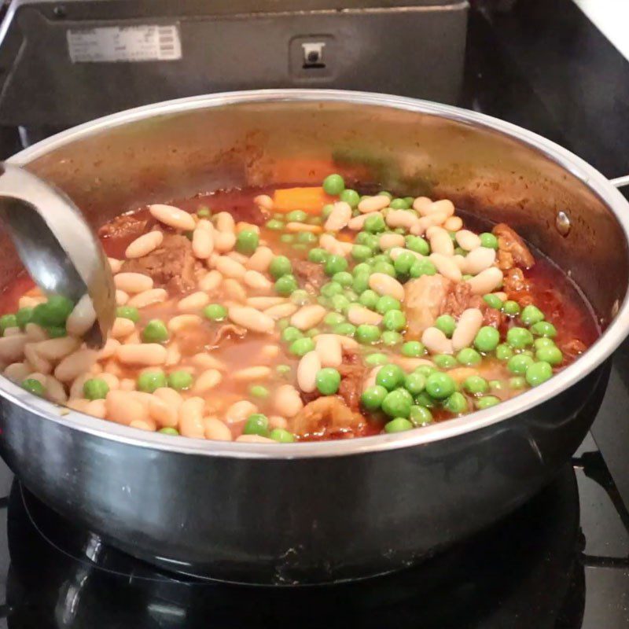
**How far from the white bean at pixel (141, 354) is pixel (150, 42)? Report lengths in m.**
0.192 metres.

**Is the white bean at pixel (141, 354) in front of pixel (214, 480), as seen from the camera? True or false?**
False.

**Estimate, in the real 3D scene, the distance from pixel (79, 466) to pixel (384, 425). Report lengths in m.**
0.136 metres.

**Tell me whether pixel (150, 42) is closer to the camera than pixel (384, 425). True or false?**
False.

**Tell me the distance from the camera to pixel (79, 466). Report lengths in m.**
0.428 metres.

